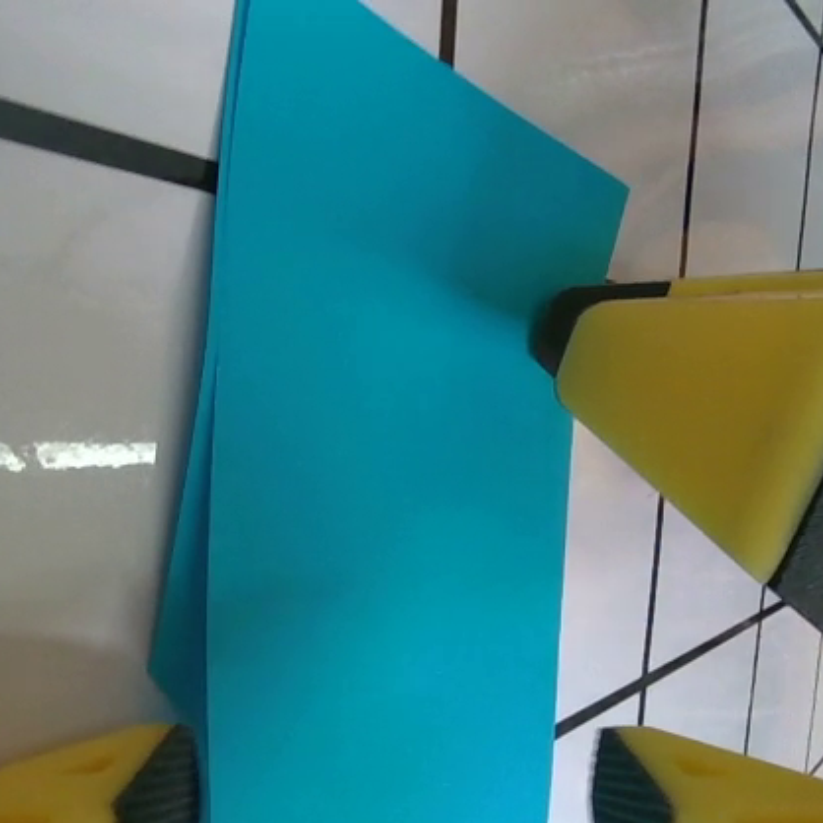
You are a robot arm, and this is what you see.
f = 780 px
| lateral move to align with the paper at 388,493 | left 0.1 cm |
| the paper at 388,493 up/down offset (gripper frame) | up 1.5 cm |
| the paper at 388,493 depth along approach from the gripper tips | 4.2 cm |
